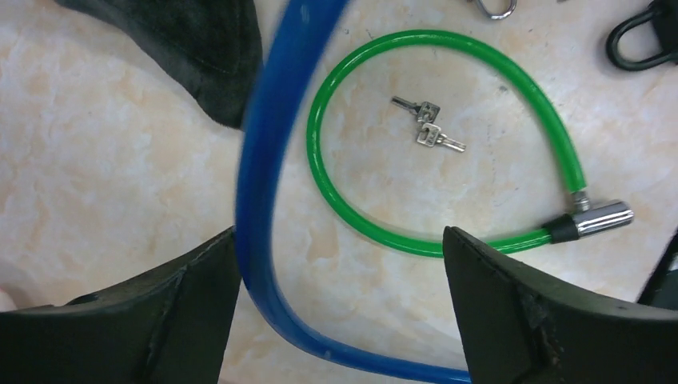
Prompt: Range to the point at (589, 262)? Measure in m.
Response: Close to 0.273 m.

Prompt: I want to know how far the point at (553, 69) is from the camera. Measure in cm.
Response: Looks like 27.8 cm.

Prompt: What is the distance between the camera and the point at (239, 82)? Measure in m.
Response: It's about 0.286 m away.

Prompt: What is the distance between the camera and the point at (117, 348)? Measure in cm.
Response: The point at (117, 348) sits about 6.1 cm away.

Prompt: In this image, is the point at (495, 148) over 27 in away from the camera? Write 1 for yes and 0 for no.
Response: 0

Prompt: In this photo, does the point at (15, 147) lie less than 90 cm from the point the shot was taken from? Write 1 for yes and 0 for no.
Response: 1

